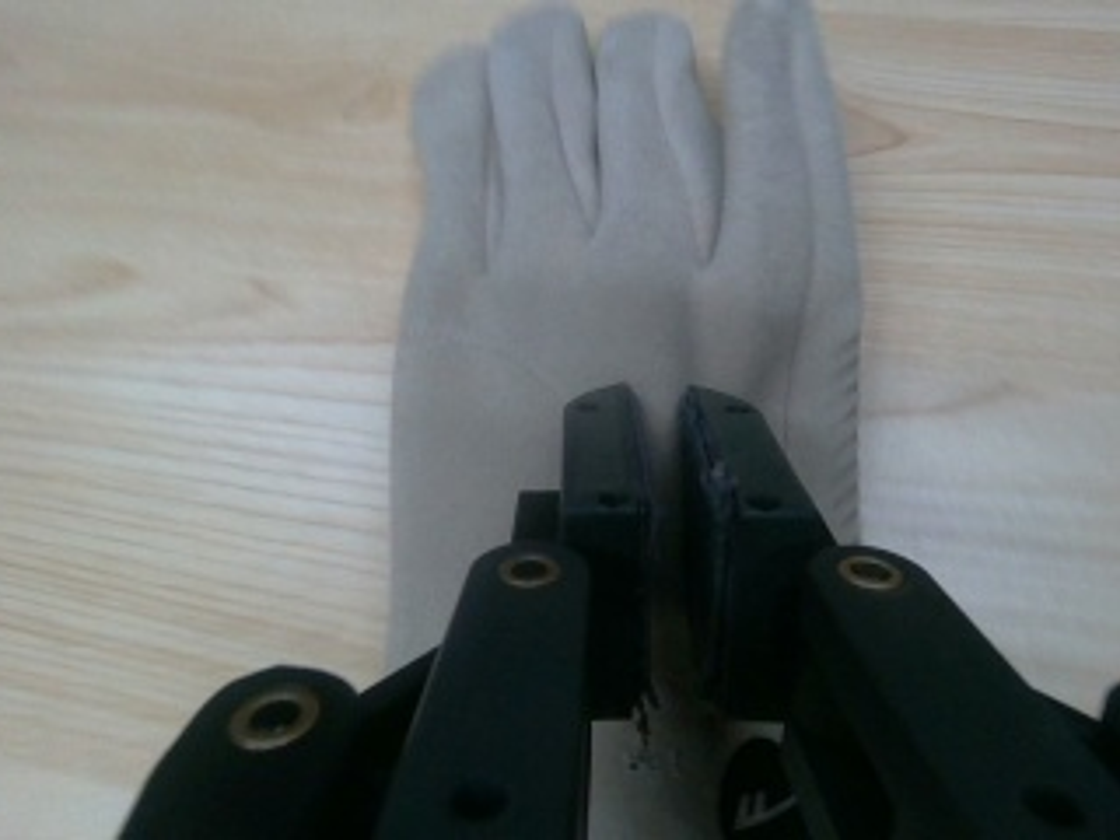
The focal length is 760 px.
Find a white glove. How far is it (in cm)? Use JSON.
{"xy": [635, 253], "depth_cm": 13.9}
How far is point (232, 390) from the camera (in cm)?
15.0
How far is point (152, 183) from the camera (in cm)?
17.8
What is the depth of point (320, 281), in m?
0.161
